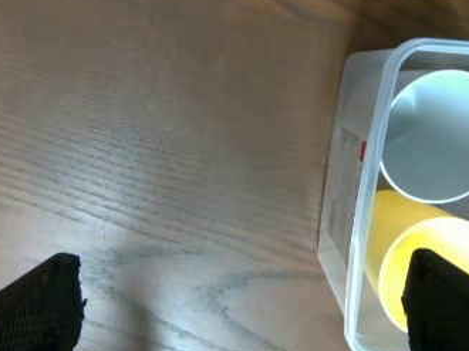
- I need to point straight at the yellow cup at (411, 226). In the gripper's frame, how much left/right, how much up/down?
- right: 0.103 m, down: 0.104 m
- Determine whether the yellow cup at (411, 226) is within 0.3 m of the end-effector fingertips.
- yes
